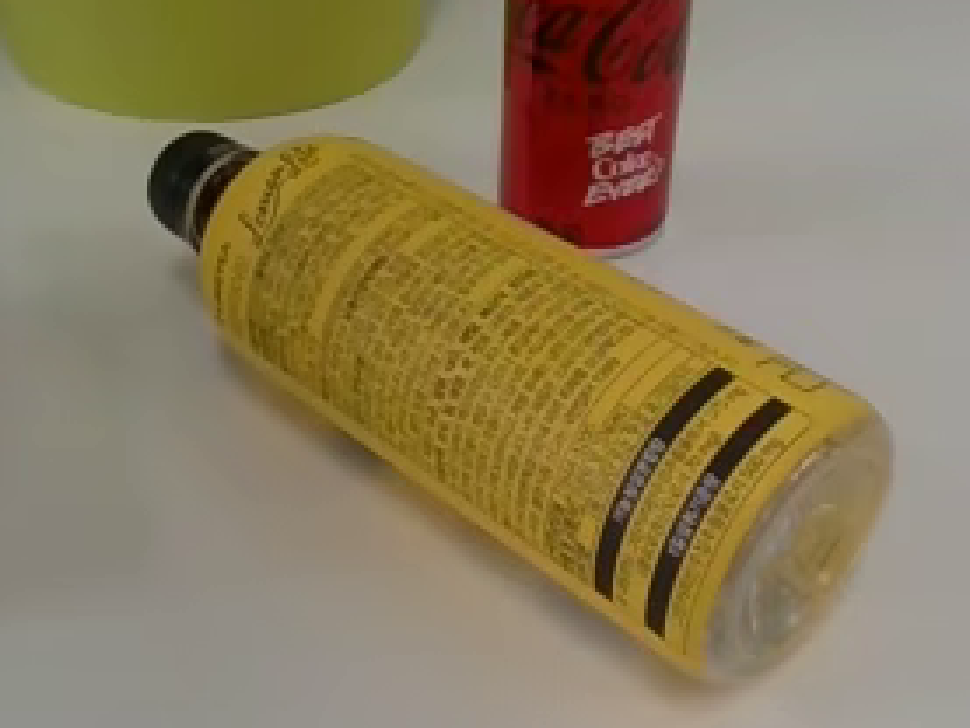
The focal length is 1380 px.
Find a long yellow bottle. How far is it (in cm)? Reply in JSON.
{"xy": [709, 495], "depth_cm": 24.7}
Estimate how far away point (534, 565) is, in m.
0.287
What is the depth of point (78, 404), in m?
0.347
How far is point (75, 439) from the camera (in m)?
0.336
